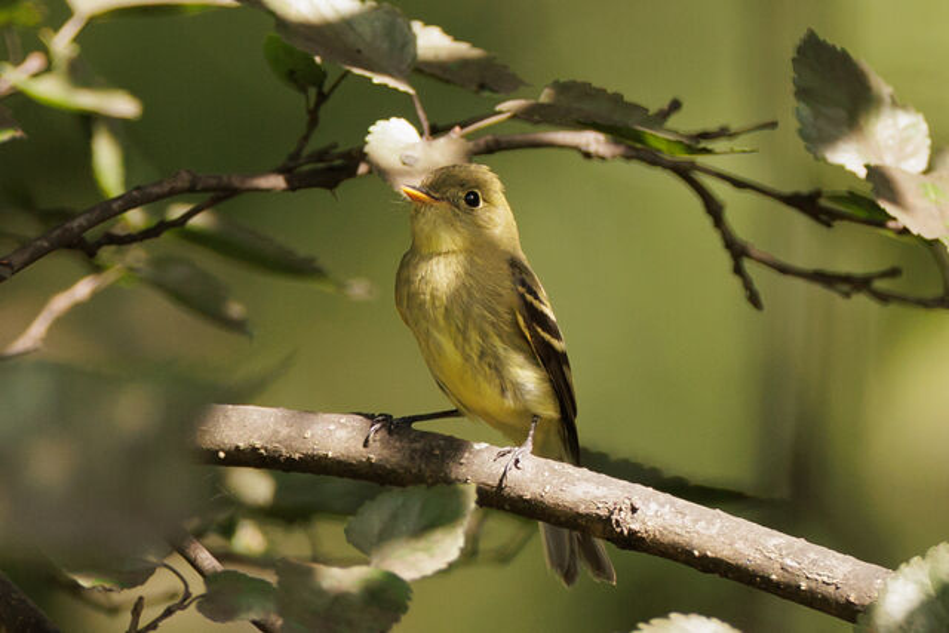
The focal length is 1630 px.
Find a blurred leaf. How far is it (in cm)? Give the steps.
Pixel: (601, 117)
Opposite edges: (503, 103), (734, 150)
Size in pixels = √((734 - 503)² + (150 - 103)²) = 236 px
Real size ≈ 5.8 cm
Depth = focal length × real size / size in pixels = 1630 × 5.8 / 236 = 40.1 cm
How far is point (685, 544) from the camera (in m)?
0.37
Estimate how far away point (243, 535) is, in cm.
43.8
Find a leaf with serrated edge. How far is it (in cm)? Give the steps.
Pixel: (853, 113)
Opposite edges: (794, 58), (918, 172)
Size in pixels = √((918 - 794)² + (172 - 58)²) = 168 px
Real size ≈ 4.3 cm
Depth = focal length × real size / size in pixels = 1630 × 4.3 / 168 = 41.7 cm
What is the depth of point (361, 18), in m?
0.40
